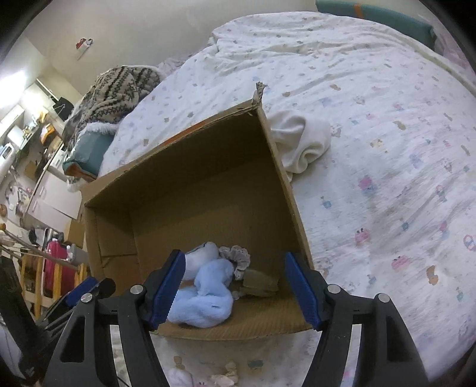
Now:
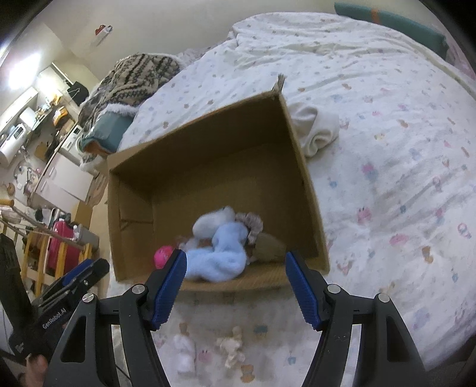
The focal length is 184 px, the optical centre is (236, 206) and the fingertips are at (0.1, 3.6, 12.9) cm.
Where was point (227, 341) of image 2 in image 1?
[221, 378]
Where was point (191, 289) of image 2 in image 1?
[176, 336]
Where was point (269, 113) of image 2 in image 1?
[249, 129]
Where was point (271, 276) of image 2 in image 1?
[259, 322]
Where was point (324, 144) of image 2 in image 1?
[315, 158]
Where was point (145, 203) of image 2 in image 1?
[126, 235]
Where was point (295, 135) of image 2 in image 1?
[276, 155]
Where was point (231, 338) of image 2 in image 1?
[224, 375]
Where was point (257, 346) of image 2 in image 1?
[253, 380]
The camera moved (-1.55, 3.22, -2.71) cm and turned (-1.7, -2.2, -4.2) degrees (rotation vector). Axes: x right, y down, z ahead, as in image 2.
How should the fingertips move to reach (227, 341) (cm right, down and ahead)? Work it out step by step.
Same point in image 1: (221, 378)
Lens distortion: too large to triangulate
Estimated depth ≈ 17.0 cm
Right of the camera ≈ -1.0 cm
Down from the camera ≈ 15.5 cm
Offset = (right, down, depth) − fingertips = (-1.0, 15.5, 17.0) − (0.1, 3.6, 12.9) = (-1.1, 11.9, 4.1) cm
Is that point where the fingertips would close? no
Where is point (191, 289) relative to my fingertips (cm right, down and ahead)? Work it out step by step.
Same point in image 1: (176, 336)
Lens distortion: too large to triangulate
Estimated depth ≈ 17.2 cm
Right of the camera ≈ -4.7 cm
Down from the camera ≈ 8.6 cm
Offset = (right, down, depth) − fingertips = (-4.7, 8.6, 17.2) − (0.1, 3.6, 12.9) = (-4.8, 5.0, 4.3) cm
Is that point where the fingertips would close? no
